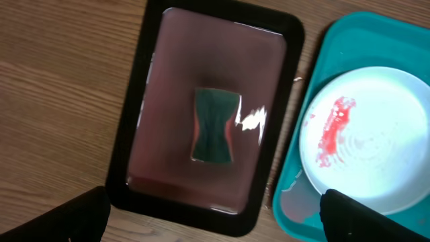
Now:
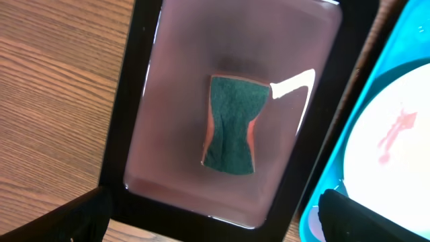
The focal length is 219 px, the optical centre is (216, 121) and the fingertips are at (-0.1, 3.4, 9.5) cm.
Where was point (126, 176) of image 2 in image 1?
[128, 176]
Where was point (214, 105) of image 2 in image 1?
[199, 111]
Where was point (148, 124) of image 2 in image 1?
[147, 131]
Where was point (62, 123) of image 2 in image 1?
[73, 134]
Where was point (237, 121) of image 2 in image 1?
[216, 122]
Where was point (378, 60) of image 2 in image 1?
[313, 72]
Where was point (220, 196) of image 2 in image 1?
[207, 187]
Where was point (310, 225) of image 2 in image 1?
[283, 208]
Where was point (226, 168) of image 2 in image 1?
[209, 158]
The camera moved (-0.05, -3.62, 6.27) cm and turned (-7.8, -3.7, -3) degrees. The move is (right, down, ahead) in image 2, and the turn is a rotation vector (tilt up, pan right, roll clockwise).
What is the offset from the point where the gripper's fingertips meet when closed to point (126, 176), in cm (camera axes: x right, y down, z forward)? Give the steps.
In image 1: (128, 176)
Lens distortion: small
Corrected for the turn = (128, 176) rotated by (7.8, 3.7, 3) degrees = (144, 140)
Parallax in y = 140 - 176 = -36 px
Pixels from centre = 140 - 121 = 19 px
Depth = (focal length * move down - pixels from centre * move ahead) / parallax = (219 * (-3.62) - 19 * 6.27) / (-36) = (-792.78 - 119.13) / (-36) = -911.91 / (-36) = 25.3 cm
Right of the camera = (x - centre x) * depth / focal length = (126 - 216) * 25.3 / 219 = -10.4 cm
Down from the camera = (y - centre y) * depth / focal length = (176 - 121) * 25.3 / 219 = 6.4 cm
From the fingertips = (right, down, depth) - fingertips = (-10.4, 6.4, 25.3) - (-0.1, 3.4, 9.5) = (-10.3, 3.0, 15.8) cm
Is that point where the fingertips would close? no
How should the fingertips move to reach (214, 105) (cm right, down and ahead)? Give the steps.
In image 1: (199, 111)
Lens distortion: small
Corrected for the turn = (199, 111) rotated by (7.8, 3.7, 3) degrees = (214, 80)
Parallax in y = 80 - 105 = -25 px
Pixels from centre = 80 - 121 = -41 px
Depth = (focal length * move down - pixels from centre * move ahead) / parallax = (219 * (-3.62) - (-41) * 6.27) / (-25) = (-792.78 - (-257.07)) / (-25) = -535.71 / (-25) = 21.4 cm
Right of the camera = (x - centre x) * depth / focal length = (214 - 216) * 21.4 / 219 = -0.2 cm
Down from the camera = (y - centre y) * depth / focal length = (105 - 121) * 21.4 / 219 = -1.6 cm
From the fingertips = (right, down, depth) - fingertips = (-0.2, -1.6, 21.4) - (-0.1, 3.4, 9.5) = (-0.1, -5.0, 11.9) cm
Is that point where the fingertips would close? no
